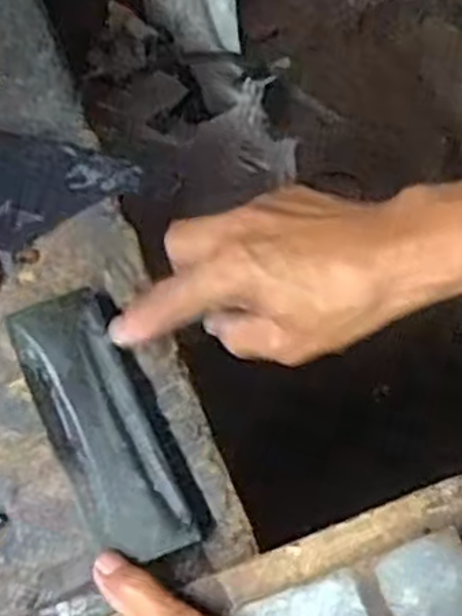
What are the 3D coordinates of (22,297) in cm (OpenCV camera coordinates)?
(-11.5, -0.5, 49.0)

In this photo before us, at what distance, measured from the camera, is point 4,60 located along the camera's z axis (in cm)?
55.6

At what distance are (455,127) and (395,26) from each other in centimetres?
20.4

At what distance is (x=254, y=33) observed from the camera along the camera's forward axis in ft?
4.966

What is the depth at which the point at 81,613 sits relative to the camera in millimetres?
428

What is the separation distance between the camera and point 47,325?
46.4 centimetres

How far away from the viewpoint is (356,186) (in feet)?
4.822

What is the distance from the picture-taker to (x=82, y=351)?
460 mm

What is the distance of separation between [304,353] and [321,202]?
0.239ft

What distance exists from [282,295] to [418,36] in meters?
1.277

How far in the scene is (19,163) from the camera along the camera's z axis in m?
0.511

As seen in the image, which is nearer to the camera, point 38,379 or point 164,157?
point 38,379

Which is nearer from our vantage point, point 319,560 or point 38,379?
point 319,560

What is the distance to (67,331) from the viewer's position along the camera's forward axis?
1.519ft

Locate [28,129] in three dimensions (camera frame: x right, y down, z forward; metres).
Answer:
(-0.120, -0.106, 0.539)

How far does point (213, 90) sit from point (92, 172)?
323 mm

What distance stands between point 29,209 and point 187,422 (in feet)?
0.509

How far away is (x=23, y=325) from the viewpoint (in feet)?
1.532

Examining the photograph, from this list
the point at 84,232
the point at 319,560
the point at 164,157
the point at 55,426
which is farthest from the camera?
the point at 164,157

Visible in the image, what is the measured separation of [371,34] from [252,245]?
1256 mm

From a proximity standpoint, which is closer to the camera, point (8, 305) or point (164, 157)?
point (8, 305)

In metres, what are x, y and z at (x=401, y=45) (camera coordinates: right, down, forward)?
(0.302, -0.458, 1.546)

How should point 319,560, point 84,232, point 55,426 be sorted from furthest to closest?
point 84,232 > point 55,426 > point 319,560
